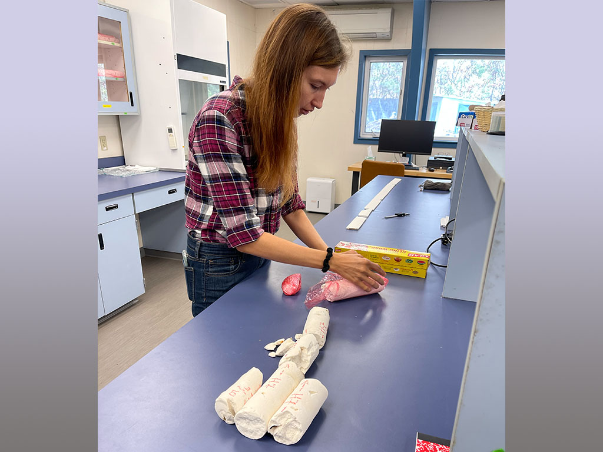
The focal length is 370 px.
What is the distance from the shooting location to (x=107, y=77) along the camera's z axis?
9.36 ft

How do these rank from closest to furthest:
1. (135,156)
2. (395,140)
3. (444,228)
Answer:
(444,228) < (135,156) < (395,140)

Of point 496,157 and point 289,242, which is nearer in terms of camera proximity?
point 496,157

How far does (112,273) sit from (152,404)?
1.94m

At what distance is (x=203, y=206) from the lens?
117cm

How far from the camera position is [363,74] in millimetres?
5199

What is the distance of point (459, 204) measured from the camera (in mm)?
1183

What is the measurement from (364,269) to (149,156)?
2.66 metres

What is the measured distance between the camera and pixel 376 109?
5.39m

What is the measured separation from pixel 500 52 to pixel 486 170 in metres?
5.02

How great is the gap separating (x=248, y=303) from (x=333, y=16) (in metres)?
4.94

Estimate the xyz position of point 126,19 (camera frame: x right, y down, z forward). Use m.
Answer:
(-1.36, -1.60, 2.85)

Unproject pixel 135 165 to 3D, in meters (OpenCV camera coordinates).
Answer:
(-1.49, -0.54, 3.29)

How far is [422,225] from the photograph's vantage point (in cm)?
203

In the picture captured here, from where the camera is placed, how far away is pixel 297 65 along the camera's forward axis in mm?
1031

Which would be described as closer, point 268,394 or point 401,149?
point 268,394

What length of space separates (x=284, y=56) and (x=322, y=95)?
0.19 meters

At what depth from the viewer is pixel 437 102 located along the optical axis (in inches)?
203

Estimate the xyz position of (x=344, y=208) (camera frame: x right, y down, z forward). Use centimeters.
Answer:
(27, -11, 236)

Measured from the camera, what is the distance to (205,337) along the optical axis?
0.96m

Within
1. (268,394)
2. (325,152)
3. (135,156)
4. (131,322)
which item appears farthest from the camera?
(325,152)

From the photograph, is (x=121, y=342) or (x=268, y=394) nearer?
(x=268, y=394)

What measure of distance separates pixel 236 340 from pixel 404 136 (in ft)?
14.0
